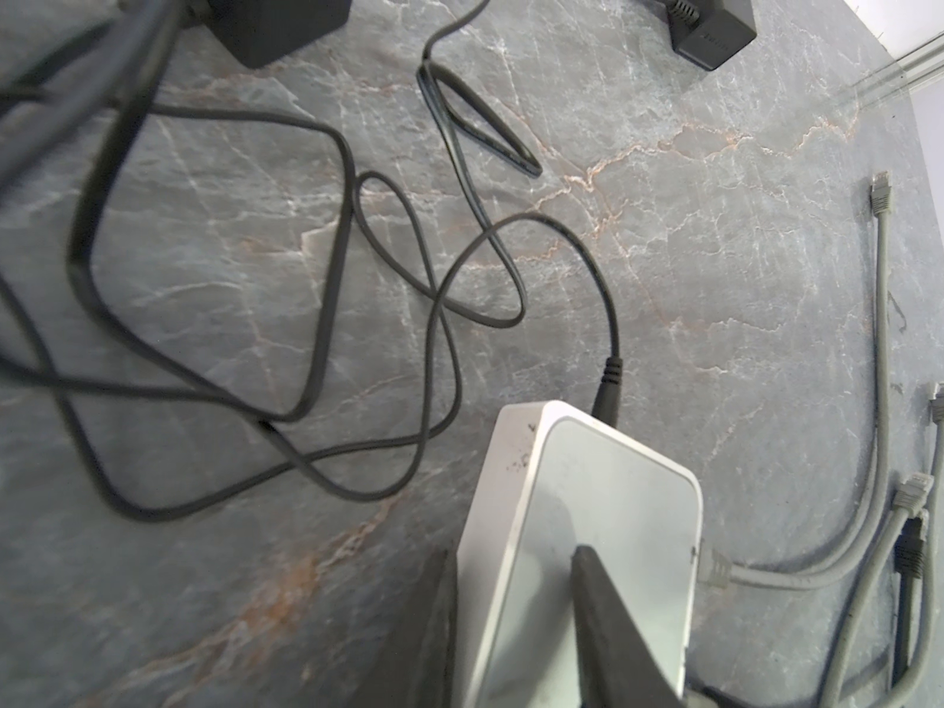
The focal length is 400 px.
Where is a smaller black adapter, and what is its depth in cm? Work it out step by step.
Pixel: (711, 25)
Edges: (670, 35), (756, 35)
Size in pixels = 756 - 670 = 86 px
Actual size ~ 4.1 cm
Depth = focal length * actual size / size in pixels = 400 * 4.1 / 86 = 19.1 cm
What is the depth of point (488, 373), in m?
0.119
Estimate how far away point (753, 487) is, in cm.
18.4
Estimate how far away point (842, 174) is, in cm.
31.1
